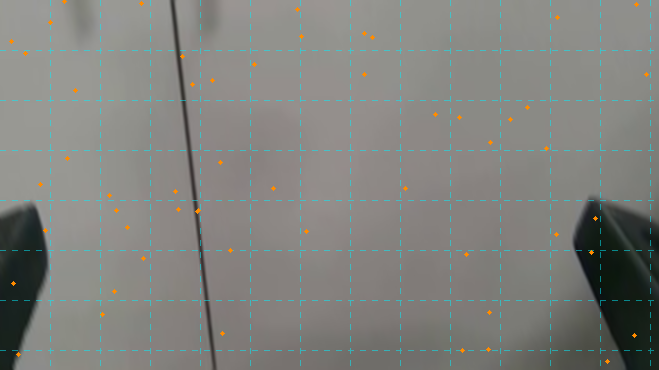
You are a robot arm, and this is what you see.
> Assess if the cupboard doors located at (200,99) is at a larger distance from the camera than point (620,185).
no
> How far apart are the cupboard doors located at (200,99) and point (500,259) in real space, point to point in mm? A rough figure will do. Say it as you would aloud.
three hundred six millimetres
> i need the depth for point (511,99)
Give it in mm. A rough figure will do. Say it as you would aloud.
five hundred twenty-nine millimetres
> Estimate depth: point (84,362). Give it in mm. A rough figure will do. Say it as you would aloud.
six hundred fifty-seven millimetres
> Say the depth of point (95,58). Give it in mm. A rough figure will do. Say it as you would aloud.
four hundred fifty-nine millimetres
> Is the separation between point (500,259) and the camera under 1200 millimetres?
yes
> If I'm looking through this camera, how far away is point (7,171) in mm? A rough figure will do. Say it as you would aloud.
five hundred five millimetres
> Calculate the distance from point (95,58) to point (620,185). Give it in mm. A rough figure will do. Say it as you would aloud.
four hundred nineteen millimetres
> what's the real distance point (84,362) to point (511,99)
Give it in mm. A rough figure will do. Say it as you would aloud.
four hundred fifty-one millimetres
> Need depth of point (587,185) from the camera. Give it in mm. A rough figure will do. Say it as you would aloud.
five hundred ninety-four millimetres
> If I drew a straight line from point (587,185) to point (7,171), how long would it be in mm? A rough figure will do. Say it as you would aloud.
four hundred fifty-one millimetres
